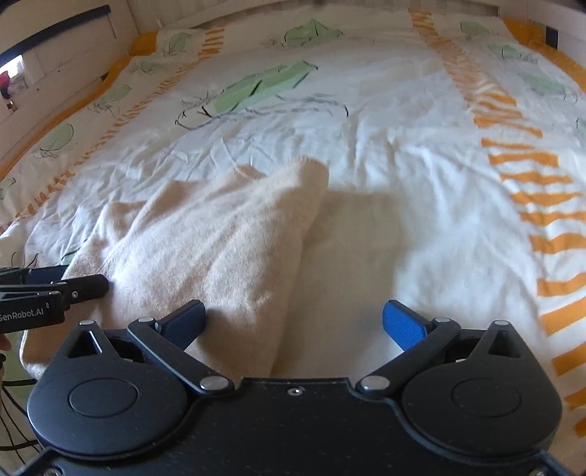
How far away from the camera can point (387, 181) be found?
0.22 m

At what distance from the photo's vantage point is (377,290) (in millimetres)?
157

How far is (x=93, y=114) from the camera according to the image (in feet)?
2.12

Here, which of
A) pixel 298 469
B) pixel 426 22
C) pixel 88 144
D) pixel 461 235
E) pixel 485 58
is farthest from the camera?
pixel 426 22

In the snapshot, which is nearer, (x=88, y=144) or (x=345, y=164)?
(x=345, y=164)

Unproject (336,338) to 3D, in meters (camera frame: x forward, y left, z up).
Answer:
(0.144, -0.022, -0.055)

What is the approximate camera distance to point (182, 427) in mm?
41

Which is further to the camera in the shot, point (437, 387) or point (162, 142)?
point (162, 142)

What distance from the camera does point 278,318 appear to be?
0.451 feet

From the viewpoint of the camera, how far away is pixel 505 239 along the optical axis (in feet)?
0.52

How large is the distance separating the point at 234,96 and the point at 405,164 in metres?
0.40

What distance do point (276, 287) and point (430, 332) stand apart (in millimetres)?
81

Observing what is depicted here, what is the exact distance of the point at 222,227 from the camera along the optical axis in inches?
6.73

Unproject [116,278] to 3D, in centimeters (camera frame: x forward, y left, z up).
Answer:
(16.8, 13.2, -2.8)

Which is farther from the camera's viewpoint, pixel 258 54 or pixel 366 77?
pixel 258 54

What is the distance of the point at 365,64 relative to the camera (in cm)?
46.3

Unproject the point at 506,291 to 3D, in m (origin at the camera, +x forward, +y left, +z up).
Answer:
(0.137, -0.136, -0.033)

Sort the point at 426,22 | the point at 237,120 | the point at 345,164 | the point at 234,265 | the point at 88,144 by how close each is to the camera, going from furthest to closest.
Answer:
the point at 426,22 → the point at 88,144 → the point at 237,120 → the point at 345,164 → the point at 234,265

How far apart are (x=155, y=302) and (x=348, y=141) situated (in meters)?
0.24

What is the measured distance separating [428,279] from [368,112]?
25.5 cm

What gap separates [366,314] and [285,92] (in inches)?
16.26

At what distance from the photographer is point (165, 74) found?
82.2 centimetres

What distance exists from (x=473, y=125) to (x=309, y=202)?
252 mm
